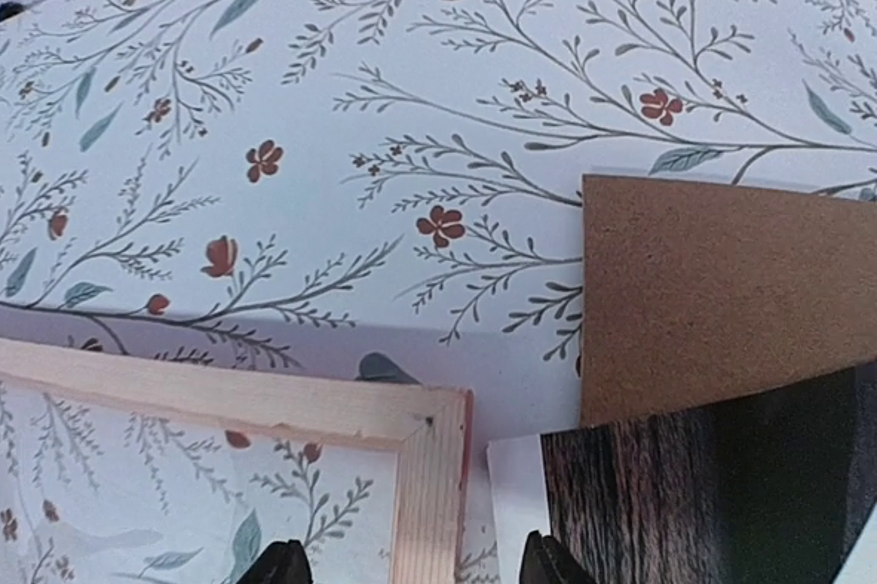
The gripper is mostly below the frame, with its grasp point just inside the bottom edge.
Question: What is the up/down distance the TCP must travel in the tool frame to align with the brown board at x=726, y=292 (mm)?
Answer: 34 millimeters up

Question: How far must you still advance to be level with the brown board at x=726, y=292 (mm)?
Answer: 60 millimeters

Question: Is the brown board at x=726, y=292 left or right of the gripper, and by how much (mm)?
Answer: 97 millimeters to the right

